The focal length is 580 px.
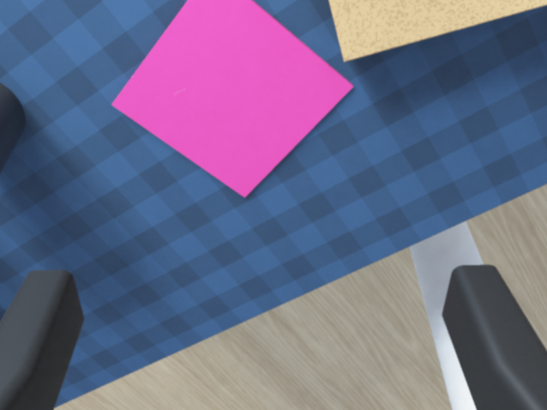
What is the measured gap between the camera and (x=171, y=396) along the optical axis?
5.729 feet

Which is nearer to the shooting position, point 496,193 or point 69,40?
point 69,40

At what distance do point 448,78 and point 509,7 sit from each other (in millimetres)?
66

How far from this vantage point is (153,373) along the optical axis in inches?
66.52

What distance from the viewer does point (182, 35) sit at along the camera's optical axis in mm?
345

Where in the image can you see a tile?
(231, 86)

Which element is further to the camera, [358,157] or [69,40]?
[358,157]

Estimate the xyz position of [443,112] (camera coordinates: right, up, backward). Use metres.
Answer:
(0.108, 0.058, -0.371)

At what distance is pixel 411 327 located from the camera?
1.55 meters

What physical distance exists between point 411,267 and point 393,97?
112.5 cm

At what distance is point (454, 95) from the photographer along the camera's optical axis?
364 millimetres

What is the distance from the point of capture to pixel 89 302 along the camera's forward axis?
47.3 cm

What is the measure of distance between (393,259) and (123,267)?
105.9 centimetres

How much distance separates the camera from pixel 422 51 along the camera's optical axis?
0.35m

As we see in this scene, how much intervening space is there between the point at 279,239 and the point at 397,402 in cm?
145.8

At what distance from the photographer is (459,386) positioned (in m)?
0.63

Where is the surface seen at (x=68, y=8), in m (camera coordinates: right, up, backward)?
(-0.120, 0.115, -0.340)
